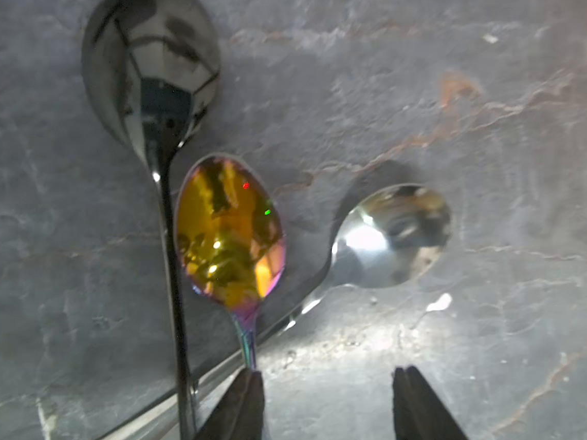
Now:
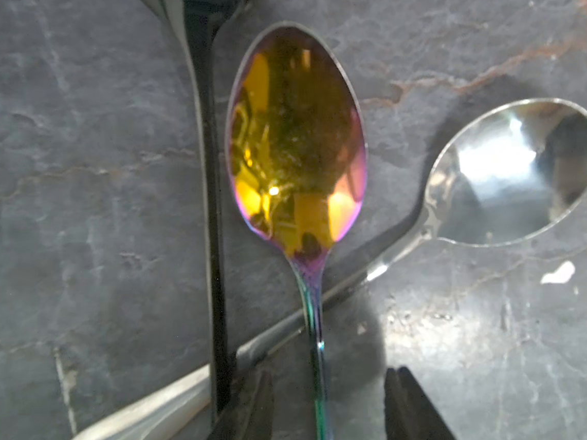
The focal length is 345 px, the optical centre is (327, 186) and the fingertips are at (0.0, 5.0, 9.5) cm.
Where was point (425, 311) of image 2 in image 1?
[339, 340]
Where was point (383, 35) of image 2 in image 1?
[296, 137]
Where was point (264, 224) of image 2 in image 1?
[208, 288]
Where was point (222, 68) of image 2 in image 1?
[172, 168]
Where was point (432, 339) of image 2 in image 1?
[345, 361]
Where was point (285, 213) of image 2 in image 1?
[223, 281]
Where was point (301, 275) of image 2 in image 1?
[239, 323]
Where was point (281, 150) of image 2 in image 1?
[218, 235]
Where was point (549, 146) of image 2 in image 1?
[421, 212]
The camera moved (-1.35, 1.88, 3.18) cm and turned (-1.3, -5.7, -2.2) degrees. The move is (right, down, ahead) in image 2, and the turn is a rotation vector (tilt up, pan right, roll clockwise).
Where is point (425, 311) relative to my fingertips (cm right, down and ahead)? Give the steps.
Match in image 1: (339, 340)
Lens distortion: small
Corrected for the turn = (339, 340) rotated by (1.3, 5.7, 2.2) degrees = (368, 333)
Shift in x = 368 - 425 = -57 px
Pixels from centre = 368 - 327 = 41 px
Depth = (focal length × move right - pixels from centre × move ahead) / shift = (345 × (-1.35) - 41 × 3.18) / (-57) = (-465.75 - 130.38) / (-57) = -596.13 / (-57) = 10.5 cm
Right of the camera ≈ 3.0 cm
Down from the camera ≈ 3.5 cm
From the fingertips = (right, down, depth) - fingertips = (3.0, 3.5, 10.5) - (0.0, 5.0, 9.5) = (3.0, -1.5, 1.0) cm
Between the fingers? no
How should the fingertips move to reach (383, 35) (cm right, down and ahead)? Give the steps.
Match in image 1: (296, 137)
Lens distortion: small
Corrected for the turn = (296, 137) rotated by (1.3, 5.7, 2.2) degrees = (332, 129)
Shift in y = 129 - 35 = 94 px
Pixels from centre = 129 - 186 = -57 px
Depth = (focal length × move down - pixels from centre × move ahead) / shift = (345 × 1.88 - (-57) × 3.18) / 94 = (648.6 - (-181.26)) / 94 = 829.86 / 94 = 8.8 cm
Right of the camera ≈ 1.4 cm
Down from the camera ≈ -3.6 cm
From the fingertips = (right, down, depth) - fingertips = (1.4, -3.6, 8.8) - (0.0, 5.0, 9.5) = (1.4, -8.6, -0.7) cm
Between the fingers? no
